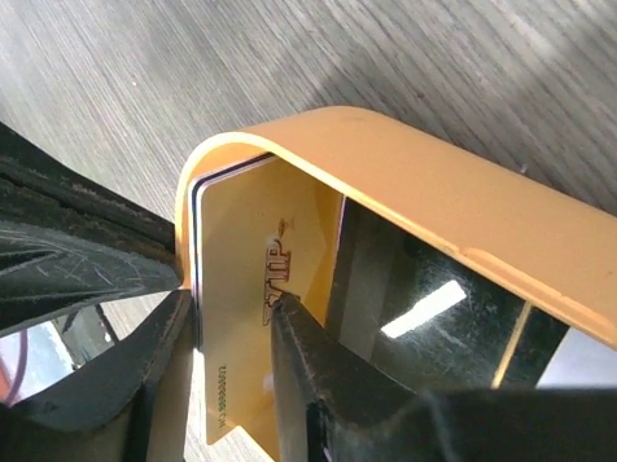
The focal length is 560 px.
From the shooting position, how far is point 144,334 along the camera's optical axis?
10.6 centimetres

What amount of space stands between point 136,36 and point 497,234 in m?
0.179

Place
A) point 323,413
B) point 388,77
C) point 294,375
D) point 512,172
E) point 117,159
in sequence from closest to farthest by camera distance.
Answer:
point 323,413
point 294,375
point 512,172
point 388,77
point 117,159

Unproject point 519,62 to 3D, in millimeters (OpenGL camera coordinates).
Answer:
(43, 35, -122)

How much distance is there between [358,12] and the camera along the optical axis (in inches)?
5.72

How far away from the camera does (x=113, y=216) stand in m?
0.154

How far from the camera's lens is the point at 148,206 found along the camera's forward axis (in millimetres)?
265

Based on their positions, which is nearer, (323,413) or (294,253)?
(323,413)

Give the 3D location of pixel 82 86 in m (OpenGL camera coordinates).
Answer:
(-0.115, 0.074, -0.273)

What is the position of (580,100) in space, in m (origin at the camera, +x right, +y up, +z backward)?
(0.053, 0.026, -0.117)

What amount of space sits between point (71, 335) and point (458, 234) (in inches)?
15.79

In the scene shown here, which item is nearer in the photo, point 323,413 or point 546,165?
point 323,413

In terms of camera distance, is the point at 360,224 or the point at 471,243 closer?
the point at 471,243

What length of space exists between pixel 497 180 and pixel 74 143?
257mm

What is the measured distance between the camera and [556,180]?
0.126m

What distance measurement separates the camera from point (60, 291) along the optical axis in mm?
164

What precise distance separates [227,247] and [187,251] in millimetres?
28

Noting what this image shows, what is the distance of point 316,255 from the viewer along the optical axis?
0.519 ft

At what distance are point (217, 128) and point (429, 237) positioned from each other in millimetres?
127

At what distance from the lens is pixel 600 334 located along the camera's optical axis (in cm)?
8.1

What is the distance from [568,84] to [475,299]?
5.0 cm

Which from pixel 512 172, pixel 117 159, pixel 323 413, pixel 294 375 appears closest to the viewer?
pixel 323 413

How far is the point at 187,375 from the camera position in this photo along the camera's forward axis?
0.399 feet
